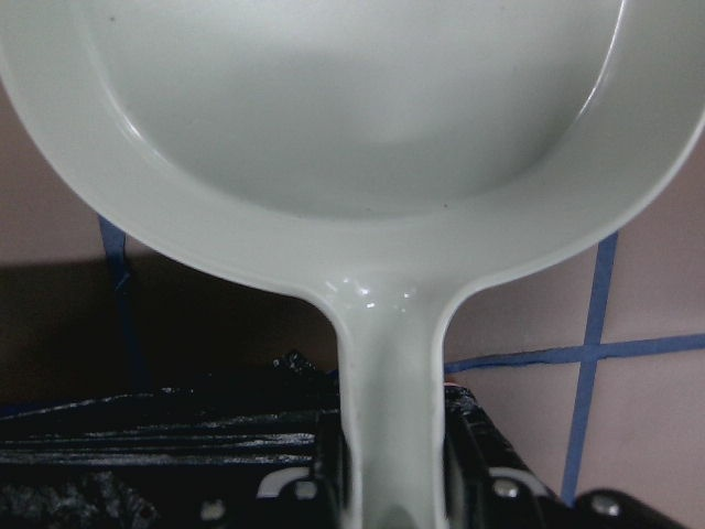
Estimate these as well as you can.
What's the spatial distance between point (x=199, y=317) and point (x=49, y=152)?
A. 12 cm
B. 6 cm
C. 3 cm

A. 12 cm

How far does the camera sit from point (x=357, y=475)?
A. 25 cm
B. 14 cm

B. 14 cm

How far is point (x=199, y=317) from me, looking through this camera?
A. 25 cm
B. 13 cm
C. 4 cm
D. 7 cm

A. 25 cm

Relative to the camera, is point (x=475, y=375) nearer than point (x=184, y=249)?
A. No
B. Yes

A. No

What's the length of the vector from point (x=357, y=475) to point (x=220, y=375)?
A. 3 cm
B. 5 cm
C. 13 cm
D. 8 cm

C. 13 cm

